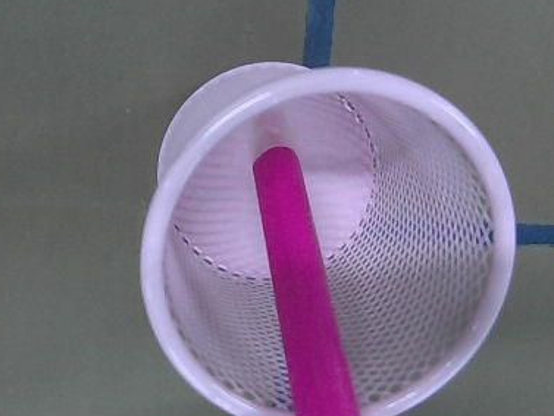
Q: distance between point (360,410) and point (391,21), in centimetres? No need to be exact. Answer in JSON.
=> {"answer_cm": 14}
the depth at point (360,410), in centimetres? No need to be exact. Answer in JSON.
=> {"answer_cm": 17}
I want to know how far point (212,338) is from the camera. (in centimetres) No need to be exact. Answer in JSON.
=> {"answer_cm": 19}
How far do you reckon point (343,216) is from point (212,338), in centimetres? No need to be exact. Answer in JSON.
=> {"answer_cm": 9}
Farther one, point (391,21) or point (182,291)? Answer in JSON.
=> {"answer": "point (391,21)"}
